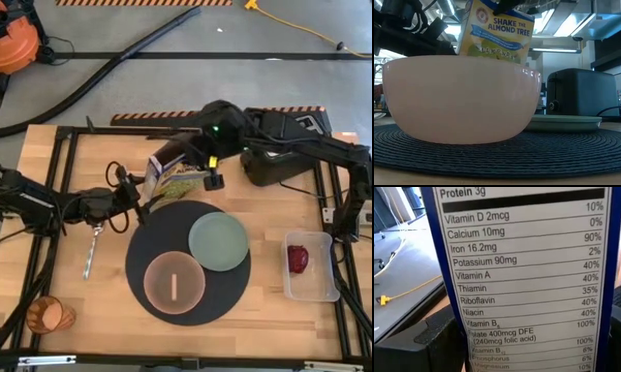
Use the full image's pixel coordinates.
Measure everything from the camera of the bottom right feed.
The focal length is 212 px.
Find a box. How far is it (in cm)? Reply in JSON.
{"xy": [523, 263], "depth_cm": 6.1}
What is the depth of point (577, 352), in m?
0.073
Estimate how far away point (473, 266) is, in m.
0.062
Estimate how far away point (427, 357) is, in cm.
5.8
